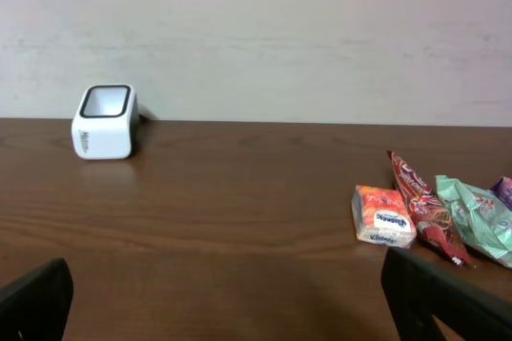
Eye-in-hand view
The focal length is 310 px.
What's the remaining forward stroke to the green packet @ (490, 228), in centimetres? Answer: Around 17.1 centimeters forward.
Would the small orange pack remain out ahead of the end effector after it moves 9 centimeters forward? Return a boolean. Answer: true
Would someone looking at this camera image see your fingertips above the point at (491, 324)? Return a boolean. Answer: True.
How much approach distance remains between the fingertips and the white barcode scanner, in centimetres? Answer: Still 38.1 centimeters.
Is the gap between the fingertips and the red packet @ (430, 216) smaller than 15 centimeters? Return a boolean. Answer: false
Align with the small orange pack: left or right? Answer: Right!
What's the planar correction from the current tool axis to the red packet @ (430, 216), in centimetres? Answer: The in-plane displacement from the gripper axis to the red packet @ (430, 216) amounts to 23.1 centimeters right and 11.7 centimeters down.
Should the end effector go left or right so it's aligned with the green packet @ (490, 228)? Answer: Right, I think.
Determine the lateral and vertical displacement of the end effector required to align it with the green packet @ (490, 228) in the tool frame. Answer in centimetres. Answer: Move the gripper 25.7 centimeters right and 10.2 centimeters down.
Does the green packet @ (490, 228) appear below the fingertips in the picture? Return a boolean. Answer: False.
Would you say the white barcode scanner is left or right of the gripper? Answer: Easy: left.
